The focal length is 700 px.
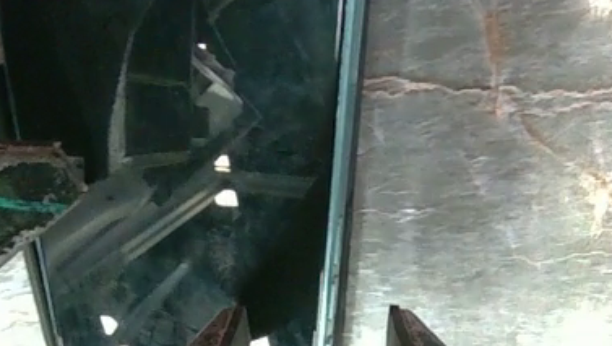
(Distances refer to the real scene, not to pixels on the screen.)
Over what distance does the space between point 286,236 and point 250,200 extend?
1.0 cm

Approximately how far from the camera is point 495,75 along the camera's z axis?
13.3 centimetres

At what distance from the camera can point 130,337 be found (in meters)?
0.168

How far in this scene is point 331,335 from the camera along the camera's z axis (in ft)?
0.511

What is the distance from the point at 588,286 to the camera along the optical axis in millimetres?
149

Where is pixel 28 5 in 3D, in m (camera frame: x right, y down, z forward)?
(-0.052, -0.031, 0.136)

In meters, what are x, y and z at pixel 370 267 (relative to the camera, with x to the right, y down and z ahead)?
(0.015, 0.022, 0.159)

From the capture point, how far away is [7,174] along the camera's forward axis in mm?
129

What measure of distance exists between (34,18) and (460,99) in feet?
0.270

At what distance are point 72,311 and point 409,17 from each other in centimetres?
10.6

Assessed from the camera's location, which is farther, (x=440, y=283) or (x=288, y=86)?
(x=440, y=283)

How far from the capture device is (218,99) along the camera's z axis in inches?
5.36

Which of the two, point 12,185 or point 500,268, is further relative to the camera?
point 500,268

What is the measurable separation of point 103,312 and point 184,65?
0.068 metres

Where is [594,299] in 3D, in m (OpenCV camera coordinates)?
(0.064, 0.028, 0.150)

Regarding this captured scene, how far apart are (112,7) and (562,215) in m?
0.097

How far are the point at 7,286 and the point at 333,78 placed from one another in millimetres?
115

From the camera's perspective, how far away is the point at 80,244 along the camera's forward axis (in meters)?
0.160

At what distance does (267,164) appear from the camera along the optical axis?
0.139m

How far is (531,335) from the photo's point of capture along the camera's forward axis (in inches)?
6.21
